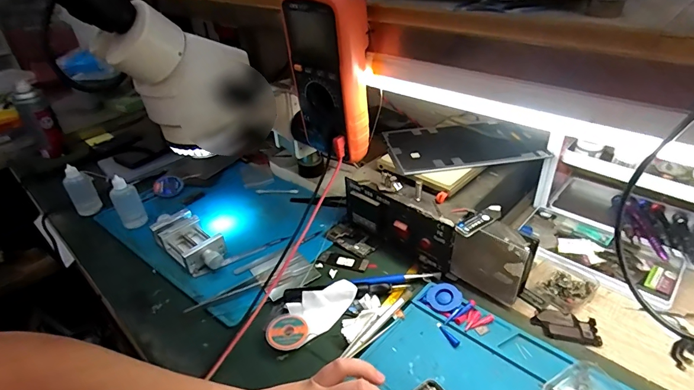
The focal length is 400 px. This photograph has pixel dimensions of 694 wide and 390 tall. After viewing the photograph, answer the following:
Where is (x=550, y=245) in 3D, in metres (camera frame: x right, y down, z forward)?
(0.270, 0.067, 0.523)

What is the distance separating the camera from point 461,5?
0.341 m

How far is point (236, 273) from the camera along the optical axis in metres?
0.512

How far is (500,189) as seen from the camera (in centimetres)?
54.4

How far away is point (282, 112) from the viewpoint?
0.561 m

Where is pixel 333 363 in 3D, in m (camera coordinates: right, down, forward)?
(-0.012, 0.147, 0.344)

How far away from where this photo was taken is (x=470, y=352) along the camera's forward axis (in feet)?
1.304

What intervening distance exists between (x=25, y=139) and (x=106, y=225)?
325mm

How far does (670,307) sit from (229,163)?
0.672 m

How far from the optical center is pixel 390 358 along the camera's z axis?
39.6 centimetres

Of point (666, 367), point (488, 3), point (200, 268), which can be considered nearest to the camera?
point (488, 3)

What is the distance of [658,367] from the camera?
37.6 cm

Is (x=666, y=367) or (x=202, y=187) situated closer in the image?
(x=666, y=367)

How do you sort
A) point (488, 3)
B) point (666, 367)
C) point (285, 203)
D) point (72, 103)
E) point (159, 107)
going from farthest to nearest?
point (72, 103) → point (285, 203) → point (159, 107) → point (666, 367) → point (488, 3)

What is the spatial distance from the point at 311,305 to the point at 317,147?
0.193m

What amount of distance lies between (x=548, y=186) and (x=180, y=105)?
49.5 centimetres

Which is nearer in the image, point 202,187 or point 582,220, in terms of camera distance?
point 582,220

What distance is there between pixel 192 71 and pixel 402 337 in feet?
1.195

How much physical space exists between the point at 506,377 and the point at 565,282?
14.1 cm

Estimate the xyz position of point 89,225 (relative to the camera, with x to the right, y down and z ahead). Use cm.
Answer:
(-41.7, 5.0, 64.2)

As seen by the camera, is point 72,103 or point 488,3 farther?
point 72,103

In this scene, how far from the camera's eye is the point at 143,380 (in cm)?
33.0

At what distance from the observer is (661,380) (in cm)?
36.6
